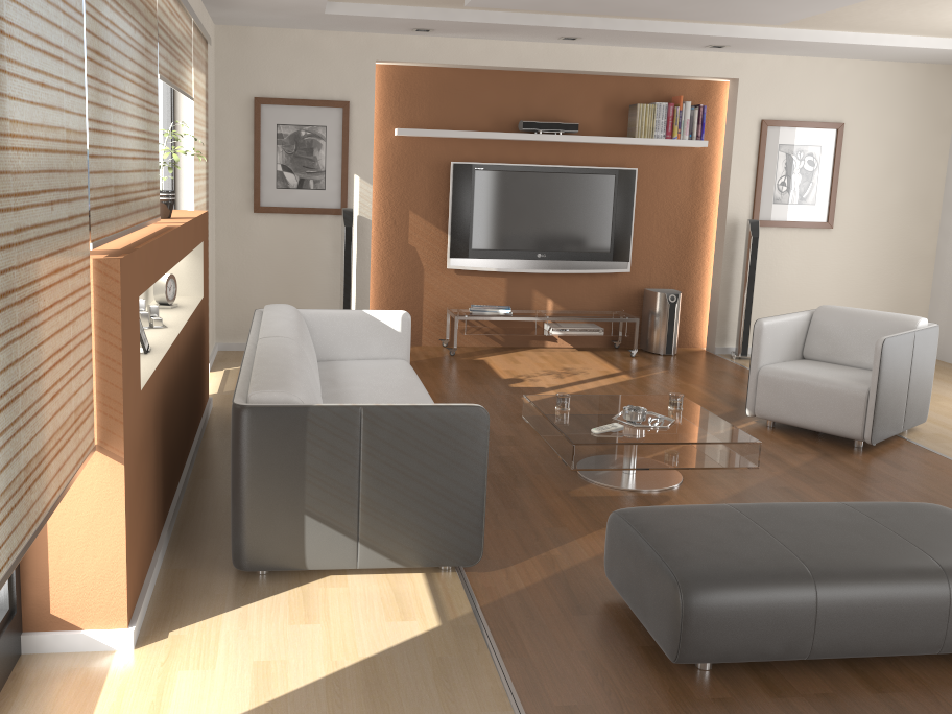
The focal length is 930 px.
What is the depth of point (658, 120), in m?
7.702
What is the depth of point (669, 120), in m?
7.734
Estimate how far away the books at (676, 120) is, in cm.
776.7
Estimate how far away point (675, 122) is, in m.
7.740
